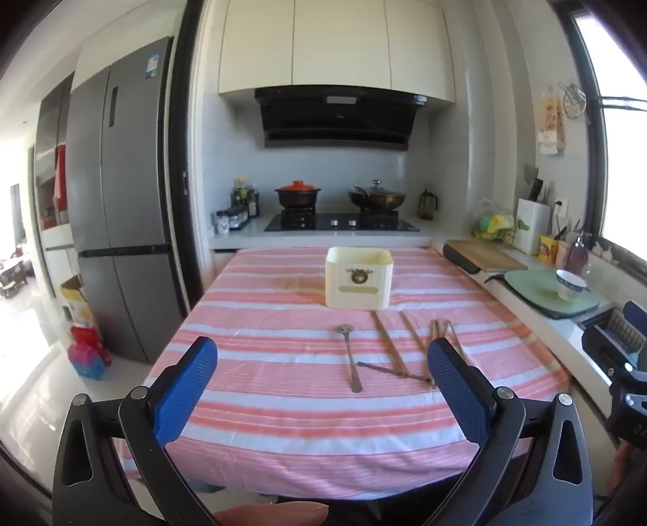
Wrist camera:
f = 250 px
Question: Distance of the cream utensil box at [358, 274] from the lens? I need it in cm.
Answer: ~57.2 cm

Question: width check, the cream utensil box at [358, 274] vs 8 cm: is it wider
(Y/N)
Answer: Y

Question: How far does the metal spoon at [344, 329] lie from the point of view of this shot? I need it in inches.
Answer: ~21.0 in

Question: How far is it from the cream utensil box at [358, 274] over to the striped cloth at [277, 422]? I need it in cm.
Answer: ~36.8 cm

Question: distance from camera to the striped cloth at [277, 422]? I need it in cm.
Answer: ~30.8 cm

